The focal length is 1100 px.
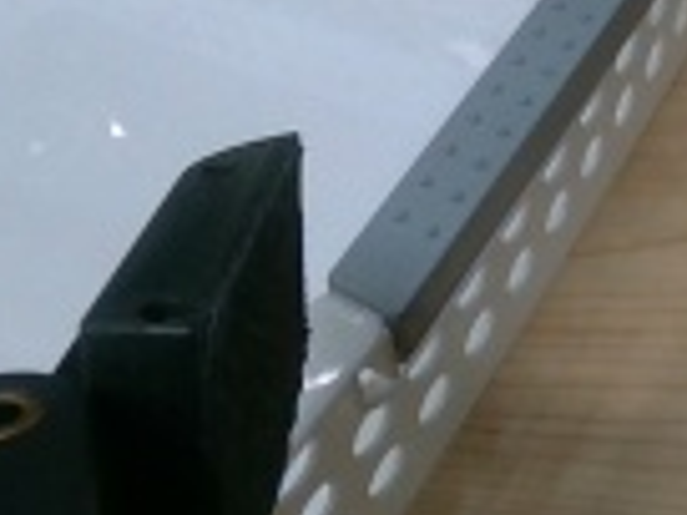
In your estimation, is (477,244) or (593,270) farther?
(593,270)

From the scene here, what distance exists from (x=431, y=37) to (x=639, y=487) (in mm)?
126

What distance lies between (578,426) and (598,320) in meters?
0.024

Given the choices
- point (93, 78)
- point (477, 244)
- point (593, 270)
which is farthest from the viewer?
point (93, 78)

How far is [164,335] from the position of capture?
0.073 m

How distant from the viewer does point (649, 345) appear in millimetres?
214

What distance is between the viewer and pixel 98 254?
10.11 inches

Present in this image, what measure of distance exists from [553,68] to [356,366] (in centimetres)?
5.3

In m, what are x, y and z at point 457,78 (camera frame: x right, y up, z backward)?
(0.028, 0.043, -0.262)

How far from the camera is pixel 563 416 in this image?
0.210 metres

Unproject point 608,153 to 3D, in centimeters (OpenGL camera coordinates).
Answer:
(5.6, 2.2, -22.5)

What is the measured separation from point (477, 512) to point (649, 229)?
0.071m

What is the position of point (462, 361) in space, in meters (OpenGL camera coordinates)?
(0.021, -0.018, -0.196)

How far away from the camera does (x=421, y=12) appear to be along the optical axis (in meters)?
0.279

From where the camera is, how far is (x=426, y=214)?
0.479 feet

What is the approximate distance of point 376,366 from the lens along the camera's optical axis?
140mm

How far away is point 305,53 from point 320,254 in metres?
0.066

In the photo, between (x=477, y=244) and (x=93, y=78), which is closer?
(x=477, y=244)

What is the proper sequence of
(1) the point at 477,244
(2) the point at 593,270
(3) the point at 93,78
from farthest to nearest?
(3) the point at 93,78 > (2) the point at 593,270 > (1) the point at 477,244

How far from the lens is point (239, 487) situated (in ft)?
0.265

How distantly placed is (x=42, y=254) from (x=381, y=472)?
0.113 meters

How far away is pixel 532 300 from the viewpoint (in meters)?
0.218
